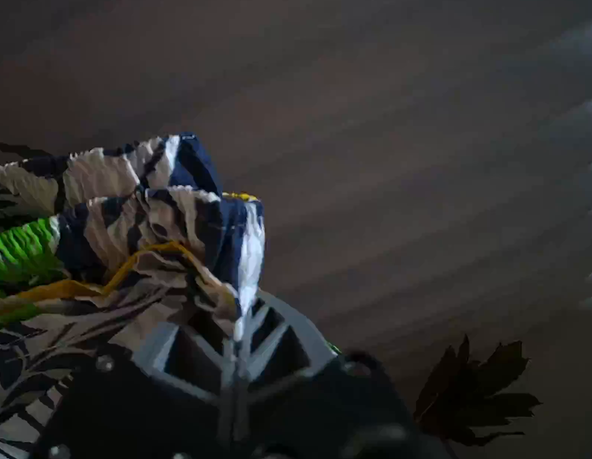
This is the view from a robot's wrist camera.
Input: Estimate depth: pixel (574, 164). Reply in plain English.
Output: It's 41.1 inches away.
Input: Say the depth of pixel (339, 95). Reply in plain English.
Output: I'd estimate 30.1 inches.
Input: Guess how far pixel (554, 56) is from the lens. Reply in plain English.
Output: 32.7 inches from the camera.
Input: How much distance separates the camera from pixel (542, 203)? Reply in plain English.
Output: That's 43.3 inches.
